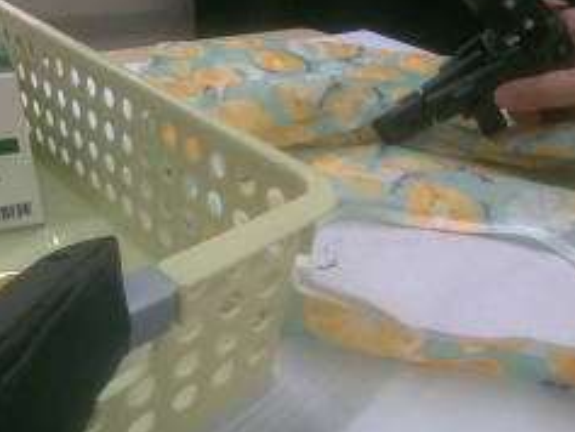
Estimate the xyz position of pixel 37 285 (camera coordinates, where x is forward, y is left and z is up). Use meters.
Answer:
(0.072, 0.033, -0.009)

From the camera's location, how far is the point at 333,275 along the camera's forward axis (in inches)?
10.06

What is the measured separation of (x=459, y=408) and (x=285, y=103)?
235 mm

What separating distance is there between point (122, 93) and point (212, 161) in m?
0.06

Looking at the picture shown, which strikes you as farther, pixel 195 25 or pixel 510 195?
pixel 195 25

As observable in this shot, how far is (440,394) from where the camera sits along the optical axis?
0.20 metres

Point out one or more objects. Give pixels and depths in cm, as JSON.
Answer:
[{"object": "yellow basket", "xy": [200, 120], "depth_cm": 19.3}]

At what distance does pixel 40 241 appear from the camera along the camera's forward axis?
9.87 inches

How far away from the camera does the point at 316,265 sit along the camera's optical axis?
0.858 feet

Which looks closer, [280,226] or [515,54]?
[280,226]

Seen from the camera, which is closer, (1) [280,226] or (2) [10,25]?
(1) [280,226]

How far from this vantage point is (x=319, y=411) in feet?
0.62

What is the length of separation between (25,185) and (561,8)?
0.33m

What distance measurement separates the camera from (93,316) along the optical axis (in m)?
0.08

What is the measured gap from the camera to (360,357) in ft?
0.70

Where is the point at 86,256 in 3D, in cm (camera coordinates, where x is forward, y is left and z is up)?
(8.1, 3.0, -0.6)

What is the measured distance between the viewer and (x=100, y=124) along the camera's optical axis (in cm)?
24.4

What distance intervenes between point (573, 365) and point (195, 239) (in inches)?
6.50
